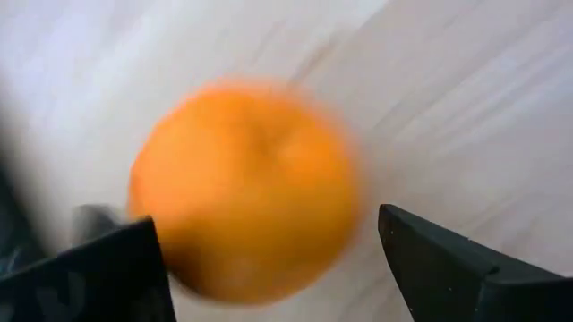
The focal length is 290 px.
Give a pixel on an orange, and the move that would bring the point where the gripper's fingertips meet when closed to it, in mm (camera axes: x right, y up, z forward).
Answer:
[246,187], offset (-24, 11, -16)

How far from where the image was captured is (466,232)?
4.69 inches

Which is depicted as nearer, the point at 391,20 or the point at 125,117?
the point at 391,20

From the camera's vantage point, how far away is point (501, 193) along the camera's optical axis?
4.52 inches

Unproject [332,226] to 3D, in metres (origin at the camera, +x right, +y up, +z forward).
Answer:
(0.016, -0.023, 0.107)

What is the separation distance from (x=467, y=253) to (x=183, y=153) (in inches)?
3.50

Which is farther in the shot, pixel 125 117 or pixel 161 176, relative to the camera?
pixel 125 117

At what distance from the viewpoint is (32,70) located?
20.4cm

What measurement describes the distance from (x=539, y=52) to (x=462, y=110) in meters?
0.033

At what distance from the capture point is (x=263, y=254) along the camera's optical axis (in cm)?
9.2

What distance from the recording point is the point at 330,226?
4.19 inches

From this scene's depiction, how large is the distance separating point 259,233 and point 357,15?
0.106 m

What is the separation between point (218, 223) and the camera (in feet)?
0.291

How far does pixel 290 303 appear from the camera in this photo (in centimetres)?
14.5

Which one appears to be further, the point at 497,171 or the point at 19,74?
the point at 19,74

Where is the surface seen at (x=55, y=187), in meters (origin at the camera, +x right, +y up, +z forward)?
(-0.160, -0.016, 0.196)

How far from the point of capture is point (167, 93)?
16.7 centimetres

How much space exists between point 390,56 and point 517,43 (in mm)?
47
